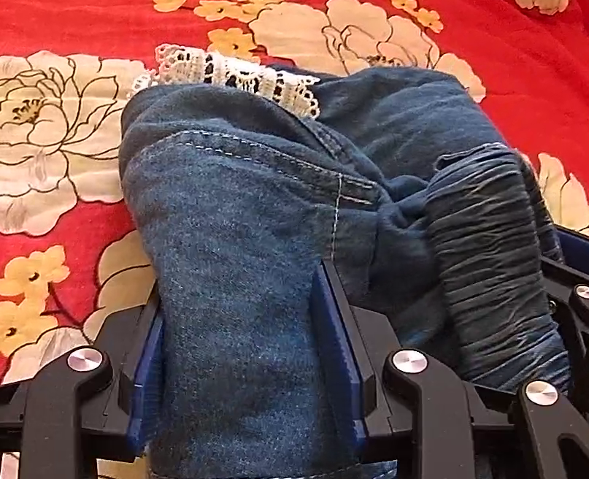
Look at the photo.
<question>How far is the point at column 17, row 9 from me, looking through this camera?</question>
<answer>about 0.202 m</answer>
<question>the depth at the point at column 425, row 35?</question>
<answer>about 0.290 m</answer>
<question>Work out how far the point at column 277, row 147 is from the camera's viewpoint.</question>
<answer>about 0.135 m</answer>
